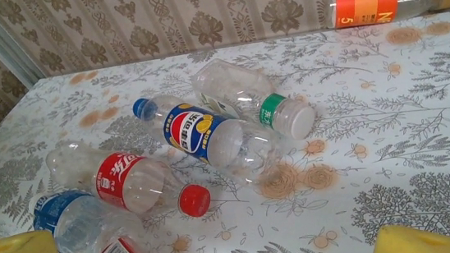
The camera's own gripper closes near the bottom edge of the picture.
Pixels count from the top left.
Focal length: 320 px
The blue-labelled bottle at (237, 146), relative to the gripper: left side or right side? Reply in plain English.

Horizontally, the blue-labelled bottle at (237, 146) is offset from the gripper to the right.

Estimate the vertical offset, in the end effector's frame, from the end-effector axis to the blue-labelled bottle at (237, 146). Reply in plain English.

The up/down offset of the blue-labelled bottle at (237, 146) from the tool axis, in the gripper's frame, is 3.3in down.

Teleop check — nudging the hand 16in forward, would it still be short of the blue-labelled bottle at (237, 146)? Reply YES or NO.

NO

